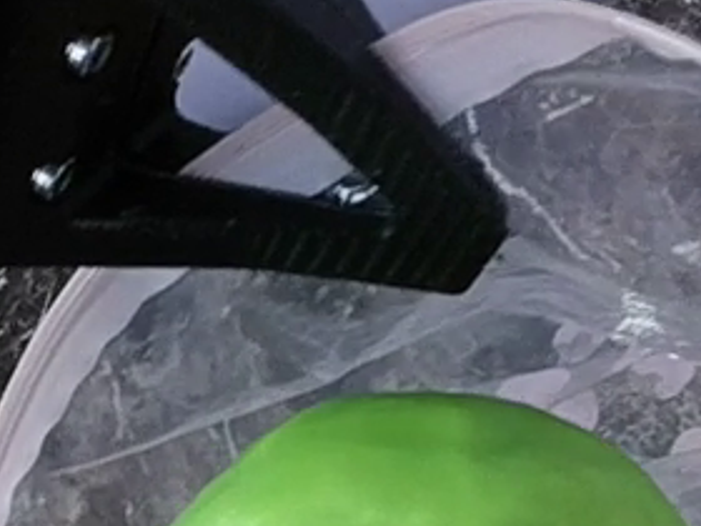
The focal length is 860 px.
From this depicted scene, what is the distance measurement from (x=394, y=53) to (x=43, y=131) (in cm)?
4.9

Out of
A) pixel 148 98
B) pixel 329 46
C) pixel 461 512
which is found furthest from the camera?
pixel 148 98

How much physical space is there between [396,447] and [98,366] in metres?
0.082

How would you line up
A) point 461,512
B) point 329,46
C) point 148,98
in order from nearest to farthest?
point 461,512
point 329,46
point 148,98

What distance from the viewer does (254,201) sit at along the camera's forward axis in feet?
0.419

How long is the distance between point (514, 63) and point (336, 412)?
2.10 inches

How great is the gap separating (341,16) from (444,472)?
0.063 metres

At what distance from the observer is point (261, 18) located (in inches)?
4.10

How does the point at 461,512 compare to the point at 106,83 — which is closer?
the point at 461,512

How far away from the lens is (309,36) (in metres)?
0.106

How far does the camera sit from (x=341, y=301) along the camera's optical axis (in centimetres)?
15.2

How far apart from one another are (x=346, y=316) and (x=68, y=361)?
0.052 m

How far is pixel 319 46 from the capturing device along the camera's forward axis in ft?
0.351

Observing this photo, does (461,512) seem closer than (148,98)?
Yes

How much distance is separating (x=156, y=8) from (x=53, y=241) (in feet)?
0.124

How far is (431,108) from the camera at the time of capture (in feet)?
0.392

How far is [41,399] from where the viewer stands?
0.500 feet

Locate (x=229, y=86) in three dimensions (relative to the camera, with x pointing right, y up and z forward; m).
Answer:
(-0.096, 0.141, 0.670)

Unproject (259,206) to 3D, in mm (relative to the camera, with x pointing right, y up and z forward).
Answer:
(-14, 8, 127)

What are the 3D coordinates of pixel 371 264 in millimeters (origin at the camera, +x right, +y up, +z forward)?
(3, 0, 127)

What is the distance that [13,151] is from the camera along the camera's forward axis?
0.115 m

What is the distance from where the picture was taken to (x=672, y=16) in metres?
0.599
